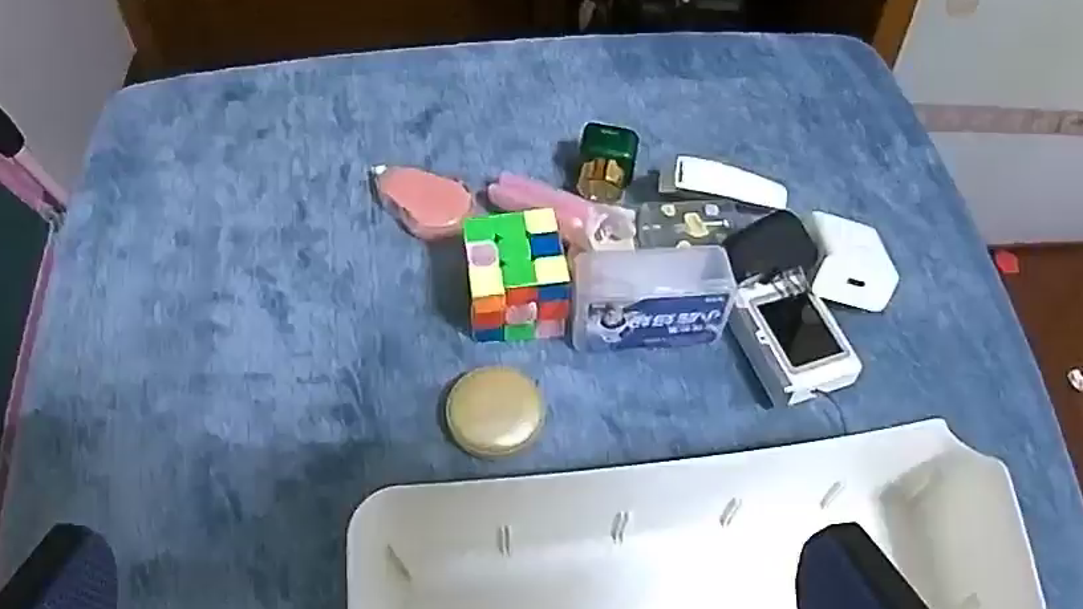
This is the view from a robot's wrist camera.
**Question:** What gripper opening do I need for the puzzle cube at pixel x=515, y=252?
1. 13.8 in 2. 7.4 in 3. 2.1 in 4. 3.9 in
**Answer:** 3

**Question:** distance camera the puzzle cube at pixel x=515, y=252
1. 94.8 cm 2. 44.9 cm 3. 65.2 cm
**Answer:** 2

